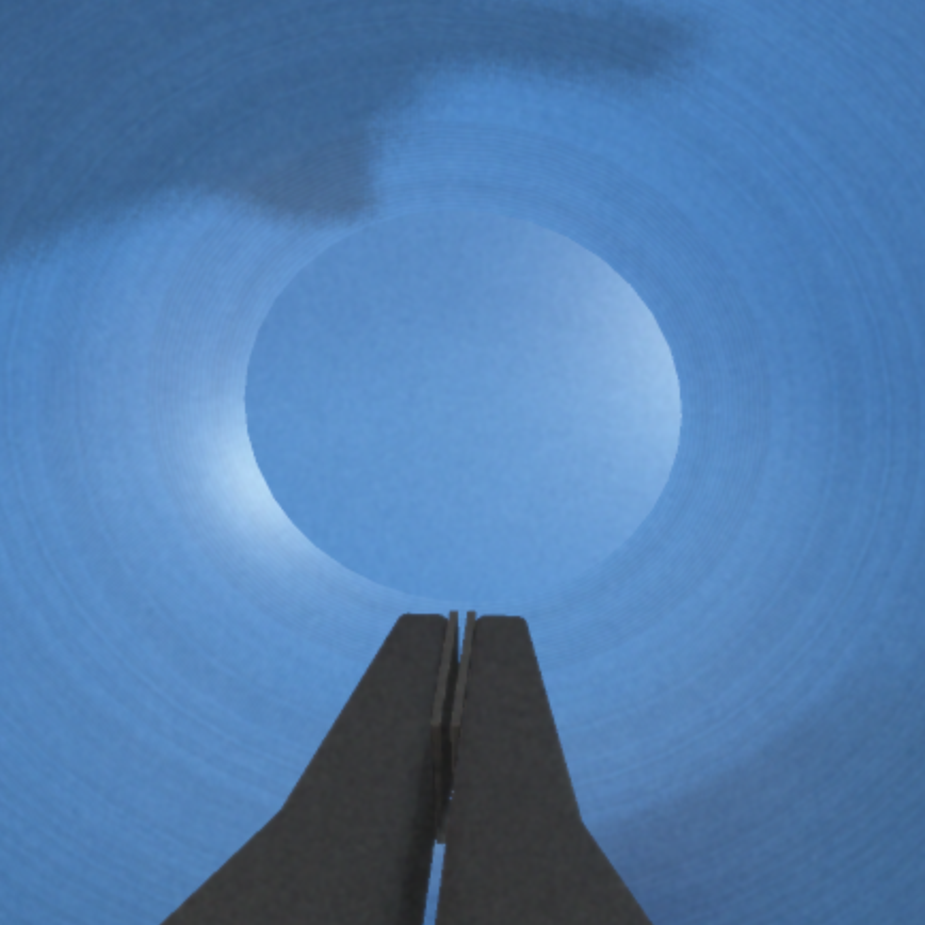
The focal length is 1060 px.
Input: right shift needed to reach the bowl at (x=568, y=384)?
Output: yes
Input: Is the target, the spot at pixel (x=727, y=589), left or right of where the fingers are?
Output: right
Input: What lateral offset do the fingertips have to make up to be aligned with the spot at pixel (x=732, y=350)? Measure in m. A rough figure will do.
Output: right 0.04m
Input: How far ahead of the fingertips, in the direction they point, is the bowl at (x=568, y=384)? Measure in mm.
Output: 84mm
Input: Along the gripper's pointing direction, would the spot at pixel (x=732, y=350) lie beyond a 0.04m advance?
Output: yes
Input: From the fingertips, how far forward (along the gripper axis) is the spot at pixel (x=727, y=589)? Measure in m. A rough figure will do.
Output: 0.08m
